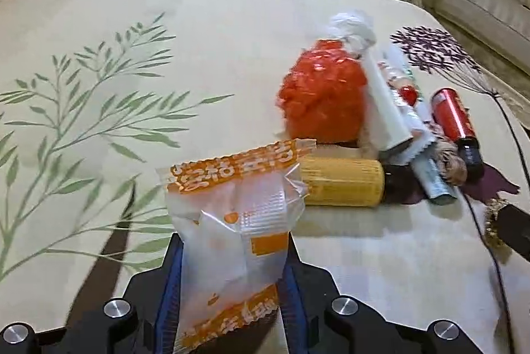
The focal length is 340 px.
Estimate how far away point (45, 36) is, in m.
0.290
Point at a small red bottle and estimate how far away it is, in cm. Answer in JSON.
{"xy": [449, 112], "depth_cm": 19.7}
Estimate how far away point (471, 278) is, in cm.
13.7
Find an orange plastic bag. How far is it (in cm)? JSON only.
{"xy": [319, 96], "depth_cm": 17.6}
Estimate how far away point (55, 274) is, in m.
0.137
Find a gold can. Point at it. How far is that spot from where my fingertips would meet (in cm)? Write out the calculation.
Where the fingertips would meet: at (228, 248), depth ≈ 13.1 cm
Gold can: at (338, 182), depth ≈ 15.4 cm
Forward = object depth - fingertip depth = 15.4 - 13.1 = 2.3 cm
Right of the fingertips ≈ 5.1 cm
Down from the fingertips ≈ -2.4 cm
Straight-line distance = sqrt(forward^2 + right^2 + down^2) = sqrt(2.3^2 + 5.1^2 + (-2.4)^2) = 6.1 cm
